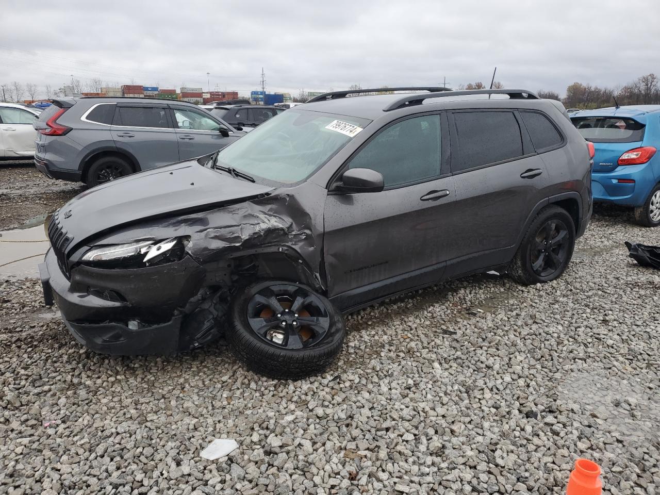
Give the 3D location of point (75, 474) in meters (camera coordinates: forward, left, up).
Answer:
(2.35, 1.20, -1.07)

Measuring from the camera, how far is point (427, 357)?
137 inches

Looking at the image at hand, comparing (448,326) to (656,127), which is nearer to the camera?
(448,326)

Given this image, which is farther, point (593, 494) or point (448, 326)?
point (448, 326)

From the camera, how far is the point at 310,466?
2.46 metres

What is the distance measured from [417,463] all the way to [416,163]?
2.14 metres

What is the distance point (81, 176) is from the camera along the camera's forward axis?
7973 mm

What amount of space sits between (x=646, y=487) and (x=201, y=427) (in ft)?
7.37

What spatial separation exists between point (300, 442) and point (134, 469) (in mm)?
820

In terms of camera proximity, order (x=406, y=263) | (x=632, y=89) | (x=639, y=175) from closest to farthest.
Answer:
(x=406, y=263), (x=639, y=175), (x=632, y=89)

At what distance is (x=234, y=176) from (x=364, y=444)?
2051mm

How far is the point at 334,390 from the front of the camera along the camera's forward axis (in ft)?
10.1

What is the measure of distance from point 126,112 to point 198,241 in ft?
21.4

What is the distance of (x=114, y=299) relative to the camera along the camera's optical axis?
9.29ft

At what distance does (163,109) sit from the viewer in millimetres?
8805

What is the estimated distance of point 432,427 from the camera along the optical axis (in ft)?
9.02

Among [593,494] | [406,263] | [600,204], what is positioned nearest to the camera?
[593,494]

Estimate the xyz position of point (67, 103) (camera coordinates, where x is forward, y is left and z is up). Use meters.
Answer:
(8.16, 4.32, 2.36)

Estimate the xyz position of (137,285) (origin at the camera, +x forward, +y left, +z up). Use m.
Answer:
(2.80, 1.08, -0.22)

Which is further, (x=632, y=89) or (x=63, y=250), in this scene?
(x=632, y=89)

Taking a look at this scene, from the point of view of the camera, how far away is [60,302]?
298cm

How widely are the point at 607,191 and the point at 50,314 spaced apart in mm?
7292

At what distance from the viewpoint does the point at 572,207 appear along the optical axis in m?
4.88
